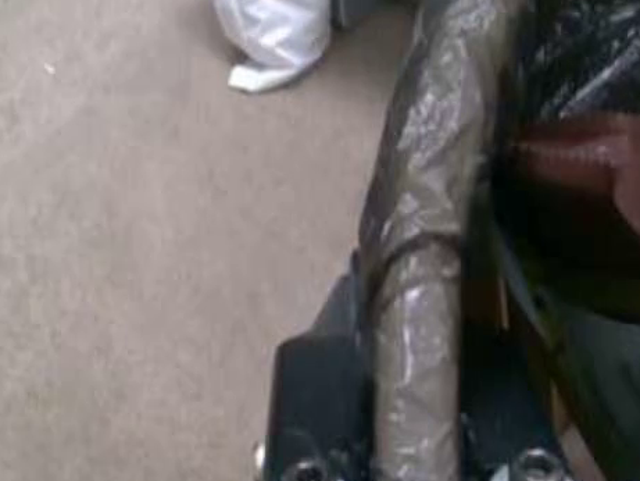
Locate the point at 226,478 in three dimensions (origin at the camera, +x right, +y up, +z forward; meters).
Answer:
(-0.079, -0.153, 0.574)

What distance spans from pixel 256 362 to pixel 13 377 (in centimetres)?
22.9

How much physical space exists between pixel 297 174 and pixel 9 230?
32.4 cm

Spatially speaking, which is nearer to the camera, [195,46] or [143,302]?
[143,302]

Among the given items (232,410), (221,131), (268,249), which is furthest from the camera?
(221,131)

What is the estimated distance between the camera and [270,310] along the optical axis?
68.4cm

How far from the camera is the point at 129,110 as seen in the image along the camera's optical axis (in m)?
0.875

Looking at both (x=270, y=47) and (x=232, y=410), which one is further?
(x=270, y=47)

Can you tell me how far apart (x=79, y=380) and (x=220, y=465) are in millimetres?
156

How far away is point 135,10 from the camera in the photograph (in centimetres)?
101.3

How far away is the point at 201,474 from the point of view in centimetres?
57.9

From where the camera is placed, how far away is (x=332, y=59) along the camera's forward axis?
940 mm

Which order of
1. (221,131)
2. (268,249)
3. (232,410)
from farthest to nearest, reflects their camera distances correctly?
(221,131)
(268,249)
(232,410)

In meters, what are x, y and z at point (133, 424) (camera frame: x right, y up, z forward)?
(-0.167, -0.125, 0.608)

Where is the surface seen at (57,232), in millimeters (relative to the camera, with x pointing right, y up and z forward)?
(-286, 5, 748)

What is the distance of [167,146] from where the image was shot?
0.834 metres

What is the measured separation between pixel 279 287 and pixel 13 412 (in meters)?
0.267

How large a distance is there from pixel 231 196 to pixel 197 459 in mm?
265

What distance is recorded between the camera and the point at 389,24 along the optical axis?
3.245 ft

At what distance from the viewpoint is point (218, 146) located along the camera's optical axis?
83.5 cm

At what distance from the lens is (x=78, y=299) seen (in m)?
0.695

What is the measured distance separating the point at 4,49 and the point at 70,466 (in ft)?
1.808
